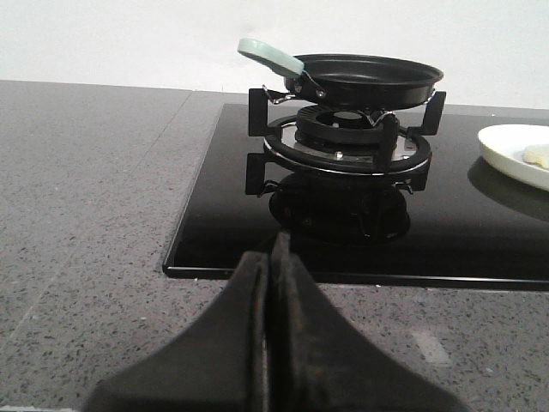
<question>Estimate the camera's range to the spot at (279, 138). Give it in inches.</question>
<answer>Approx. 17.5 inches.</answer>
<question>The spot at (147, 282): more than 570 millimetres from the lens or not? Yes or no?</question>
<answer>No.</answer>
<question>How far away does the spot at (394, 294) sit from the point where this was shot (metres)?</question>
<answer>Approx. 0.244 metres.</answer>
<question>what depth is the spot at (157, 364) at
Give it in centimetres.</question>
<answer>Approx. 6.4 centimetres.</answer>
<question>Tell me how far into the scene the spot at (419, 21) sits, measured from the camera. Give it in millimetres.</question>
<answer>Approx. 664 millimetres.</answer>
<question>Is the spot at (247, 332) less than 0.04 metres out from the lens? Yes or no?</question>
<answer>No.</answer>
